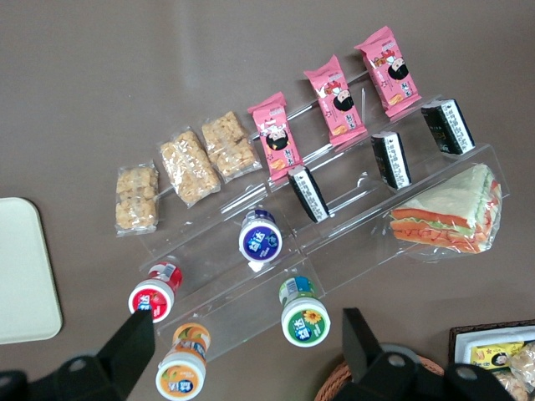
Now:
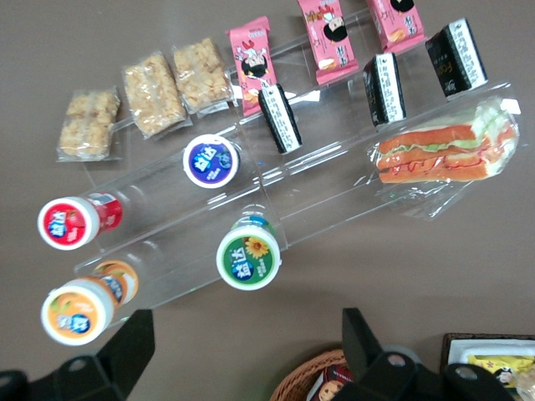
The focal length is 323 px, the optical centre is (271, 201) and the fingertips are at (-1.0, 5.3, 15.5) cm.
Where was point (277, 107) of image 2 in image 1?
[307, 188]
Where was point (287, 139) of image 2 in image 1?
[318, 212]
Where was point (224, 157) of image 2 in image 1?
[271, 238]
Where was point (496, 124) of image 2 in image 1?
[482, 209]
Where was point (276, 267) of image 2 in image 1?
[327, 328]
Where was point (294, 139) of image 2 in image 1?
[323, 212]
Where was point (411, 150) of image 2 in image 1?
[420, 223]
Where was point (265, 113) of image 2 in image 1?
[297, 192]
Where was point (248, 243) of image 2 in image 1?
[306, 315]
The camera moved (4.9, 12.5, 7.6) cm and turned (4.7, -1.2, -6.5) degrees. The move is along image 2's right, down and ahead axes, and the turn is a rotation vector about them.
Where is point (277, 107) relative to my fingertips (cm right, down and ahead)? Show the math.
In image 1: (307, 188)
Lens distortion: small
With the camera's turn undone = (307, 188) rotated by (-4.7, 1.2, 6.5) degrees = (314, 219)
Parallax in y = 219 - 107 = 112 px
Pixels from centre = 219 - 201 = 18 px
Depth = (focal length * move down - pixels from centre * move ahead) / parallax = (323 * 12.5 - 18 * 7.6) / 112 = (4037.5 - 136.8) / 112 = 3900.7 / 112 = 34.8 cm
Right of the camera = (x - centre x) * depth / focal length = (277 - 271) * 34.8 / 323 = 0.6 cm
Down from the camera = (y - centre y) * depth / focal length = (107 - 201) * 34.8 / 323 = -10.1 cm
From the fingertips = (right, down, depth) - fingertips = (0.6, -10.1, 34.8) - (-1.0, 5.3, 15.5) = (1.6, -15.4, 19.3) cm
Between the fingers? no
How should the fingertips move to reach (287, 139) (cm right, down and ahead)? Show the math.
In image 1: (318, 212)
Lens distortion: small
With the camera's turn undone = (318, 212) rotated by (-4.7, 1.2, 6.5) degrees = (322, 244)
Parallax in y = 244 - 139 = 105 px
Pixels from centre = 244 - 201 = 43 px
Depth = (focal length * move down - pixels from centre * move ahead) / parallax = (323 * 12.5 - 43 * 7.6) / 105 = (4037.5 - 326.8) / 105 = 3710.7 / 105 = 35.3 cm
Right of the camera = (x - centre x) * depth / focal length = (287 - 271) * 35.3 / 323 = 1.7 cm
Down from the camera = (y - centre y) * depth / focal length = (139 - 201) * 35.3 / 323 = -6.8 cm
From the fingertips = (right, down, depth) - fingertips = (1.7, -6.8, 35.3) - (-1.0, 5.3, 15.5) = (2.7, -12.1, 19.8) cm
Between the fingers? no
